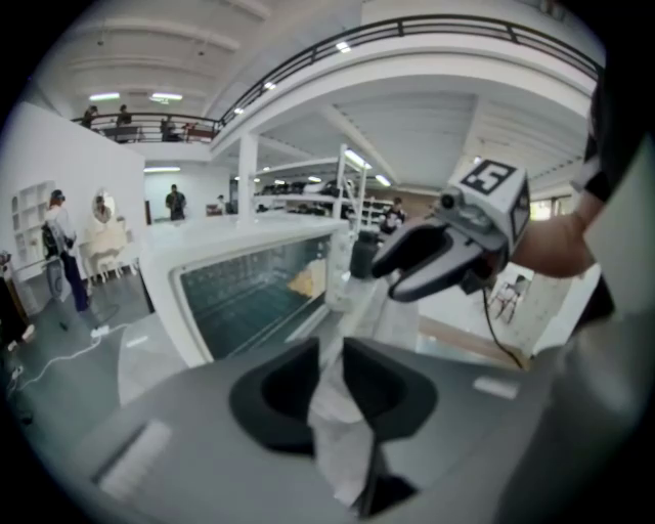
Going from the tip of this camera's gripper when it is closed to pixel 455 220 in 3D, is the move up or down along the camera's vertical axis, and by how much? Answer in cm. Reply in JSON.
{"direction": "up", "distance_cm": 10.0}

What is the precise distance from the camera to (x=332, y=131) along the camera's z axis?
7.956ft

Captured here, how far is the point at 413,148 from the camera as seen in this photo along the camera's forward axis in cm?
262.2

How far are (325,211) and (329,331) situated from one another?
1951 mm

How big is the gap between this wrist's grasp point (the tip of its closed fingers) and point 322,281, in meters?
0.294

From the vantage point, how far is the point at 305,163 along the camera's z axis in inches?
64.24

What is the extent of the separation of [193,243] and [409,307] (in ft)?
1.980

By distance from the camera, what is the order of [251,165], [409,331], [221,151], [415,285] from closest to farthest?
[415,285], [409,331], [251,165], [221,151]

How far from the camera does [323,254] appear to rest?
15.24 inches

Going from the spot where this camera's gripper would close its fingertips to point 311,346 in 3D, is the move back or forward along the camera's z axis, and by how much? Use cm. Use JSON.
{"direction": "back", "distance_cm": 2.2}

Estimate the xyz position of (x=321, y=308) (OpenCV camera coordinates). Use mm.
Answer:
(-20, 131, 429)

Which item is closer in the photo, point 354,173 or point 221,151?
point 354,173

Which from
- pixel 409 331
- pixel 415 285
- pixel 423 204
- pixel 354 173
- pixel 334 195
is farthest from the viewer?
pixel 423 204

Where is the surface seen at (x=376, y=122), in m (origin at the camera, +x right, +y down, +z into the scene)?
(0.797, -2.378, 2.001)

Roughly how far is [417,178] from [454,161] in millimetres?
2053

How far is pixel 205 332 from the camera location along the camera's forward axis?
0.287 meters

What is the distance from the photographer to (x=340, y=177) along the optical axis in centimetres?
147.0

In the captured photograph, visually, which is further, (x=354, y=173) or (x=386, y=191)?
(x=386, y=191)

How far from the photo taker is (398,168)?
3.982 metres

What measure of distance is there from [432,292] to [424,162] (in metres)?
4.563

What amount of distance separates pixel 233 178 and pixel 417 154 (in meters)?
5.506

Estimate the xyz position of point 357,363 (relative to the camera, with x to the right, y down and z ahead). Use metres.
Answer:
(0.017, 0.060, 0.081)

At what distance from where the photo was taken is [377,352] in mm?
73

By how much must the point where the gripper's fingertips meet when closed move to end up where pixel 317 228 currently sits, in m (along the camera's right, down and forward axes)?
(-0.029, -0.118, 0.178)

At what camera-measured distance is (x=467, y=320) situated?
1641 mm

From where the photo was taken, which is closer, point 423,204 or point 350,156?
point 350,156

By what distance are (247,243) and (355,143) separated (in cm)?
350.0
